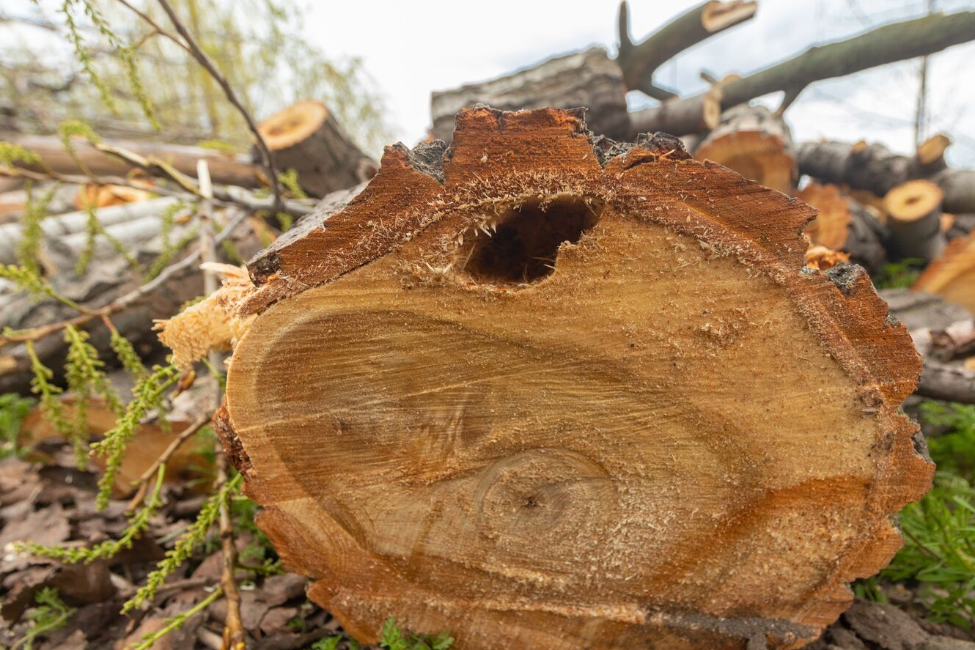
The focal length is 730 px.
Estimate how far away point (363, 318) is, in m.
0.32
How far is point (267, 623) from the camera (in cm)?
46.5
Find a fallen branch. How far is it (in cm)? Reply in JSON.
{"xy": [842, 61], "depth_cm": 109.7}
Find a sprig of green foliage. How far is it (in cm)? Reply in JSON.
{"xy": [187, 541], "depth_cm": 42.6}
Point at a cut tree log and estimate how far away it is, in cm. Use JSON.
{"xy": [568, 408], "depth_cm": 34.8}
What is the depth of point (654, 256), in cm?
31.9
